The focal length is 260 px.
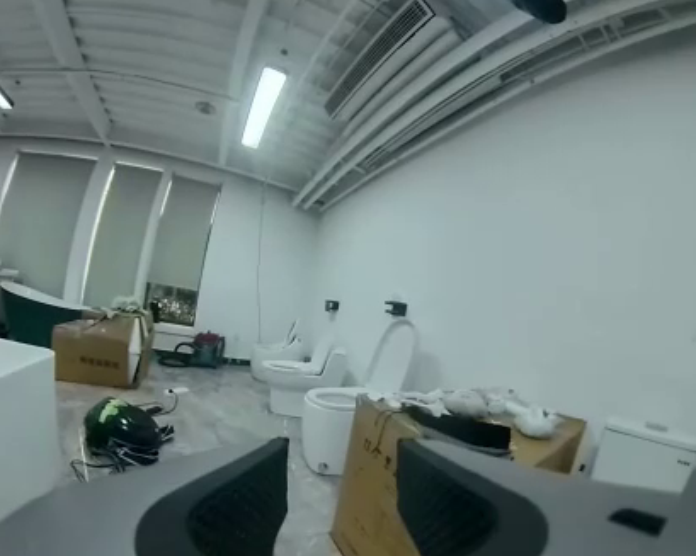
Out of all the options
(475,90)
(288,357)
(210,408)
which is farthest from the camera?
(288,357)

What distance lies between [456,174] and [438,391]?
1.498m

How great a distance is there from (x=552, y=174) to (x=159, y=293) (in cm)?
405.9

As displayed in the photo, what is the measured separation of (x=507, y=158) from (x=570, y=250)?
28.06 inches

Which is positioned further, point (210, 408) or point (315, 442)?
point (210, 408)

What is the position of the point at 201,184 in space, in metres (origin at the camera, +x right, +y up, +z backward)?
(-2.031, 1.368, -3.301)

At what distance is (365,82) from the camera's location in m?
1.689

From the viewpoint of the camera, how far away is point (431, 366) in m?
1.544

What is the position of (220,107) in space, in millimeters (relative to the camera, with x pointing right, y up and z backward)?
(-1250, 1749, -2249)

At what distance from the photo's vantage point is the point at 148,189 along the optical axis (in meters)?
2.960

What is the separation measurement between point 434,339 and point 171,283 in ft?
10.728

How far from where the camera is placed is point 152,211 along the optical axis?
116.55 inches

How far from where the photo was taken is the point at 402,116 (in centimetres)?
188.7

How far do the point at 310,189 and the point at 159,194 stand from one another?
2.083 meters

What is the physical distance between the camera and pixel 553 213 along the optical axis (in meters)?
1.099

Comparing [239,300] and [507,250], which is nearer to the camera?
[507,250]

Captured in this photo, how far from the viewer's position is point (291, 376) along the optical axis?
6.295 feet

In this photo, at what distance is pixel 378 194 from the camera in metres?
2.580

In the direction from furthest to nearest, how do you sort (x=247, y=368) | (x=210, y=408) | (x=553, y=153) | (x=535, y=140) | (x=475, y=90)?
1. (x=247, y=368)
2. (x=210, y=408)
3. (x=475, y=90)
4. (x=535, y=140)
5. (x=553, y=153)

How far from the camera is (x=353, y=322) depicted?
246.1 cm

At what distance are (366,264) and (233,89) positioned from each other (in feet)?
6.435

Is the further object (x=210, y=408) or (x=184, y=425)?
(x=210, y=408)

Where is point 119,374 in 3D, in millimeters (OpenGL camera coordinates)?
(-1844, -719, -1556)
